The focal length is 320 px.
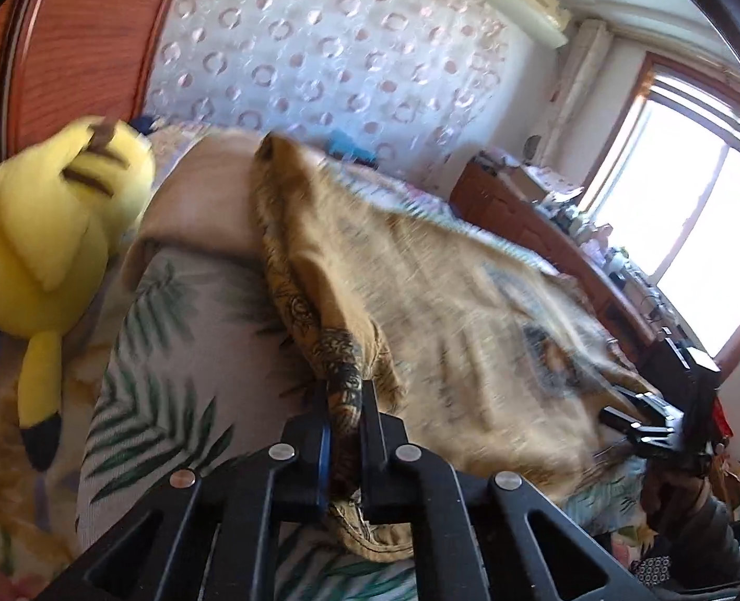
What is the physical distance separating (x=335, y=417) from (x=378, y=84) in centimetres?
211.0

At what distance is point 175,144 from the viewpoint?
2.586 feet

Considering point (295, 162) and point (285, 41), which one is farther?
point (285, 41)

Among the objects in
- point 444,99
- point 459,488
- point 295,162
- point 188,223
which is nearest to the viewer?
point 459,488

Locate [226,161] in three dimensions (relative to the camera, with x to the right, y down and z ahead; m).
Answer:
(-0.134, -0.135, 0.265)

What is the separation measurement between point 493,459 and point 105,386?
202mm

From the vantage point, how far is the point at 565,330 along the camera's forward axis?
35.5cm

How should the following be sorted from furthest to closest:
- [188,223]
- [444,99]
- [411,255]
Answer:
[444,99] → [411,255] → [188,223]

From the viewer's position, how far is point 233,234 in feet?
0.652

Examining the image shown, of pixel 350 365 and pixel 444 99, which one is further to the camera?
pixel 444 99

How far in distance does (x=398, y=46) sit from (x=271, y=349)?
6.904 ft

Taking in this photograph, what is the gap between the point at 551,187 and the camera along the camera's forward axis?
5.680ft

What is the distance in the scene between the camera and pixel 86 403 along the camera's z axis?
257mm

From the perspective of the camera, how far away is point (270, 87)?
154.4 centimetres

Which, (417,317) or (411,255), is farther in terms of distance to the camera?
(411,255)

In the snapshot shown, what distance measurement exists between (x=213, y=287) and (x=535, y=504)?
19.2 cm

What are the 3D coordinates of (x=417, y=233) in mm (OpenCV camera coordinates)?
(53, -75, 351)

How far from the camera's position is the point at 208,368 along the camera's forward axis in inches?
5.62

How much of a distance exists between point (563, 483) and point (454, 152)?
232.3 cm

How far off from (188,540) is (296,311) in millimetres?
112

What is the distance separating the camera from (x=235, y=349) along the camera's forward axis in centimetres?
15.8

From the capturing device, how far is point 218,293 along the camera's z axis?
7.08 inches

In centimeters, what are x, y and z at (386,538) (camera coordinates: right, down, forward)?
(0.8, 9.2, 10.1)
